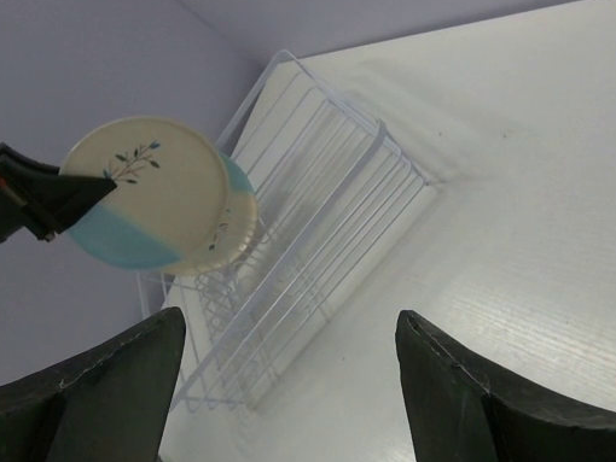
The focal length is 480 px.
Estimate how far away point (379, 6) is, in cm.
59.0
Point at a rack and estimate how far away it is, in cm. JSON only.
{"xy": [243, 335], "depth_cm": 66.9}
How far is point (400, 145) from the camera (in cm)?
56.4
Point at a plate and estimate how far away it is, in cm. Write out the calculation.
Location: (166, 208)
Edge pixels: (137, 118), (156, 268)
Apparent span = sqrt((156 - 137)^2 + (268 - 118)^2) = 151 px
Physical span: about 19.5 cm
Distance from the camera = focal length * physical span / apparent span = 480 * 19.5 / 151 = 62.0 cm
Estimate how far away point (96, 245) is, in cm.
58.3
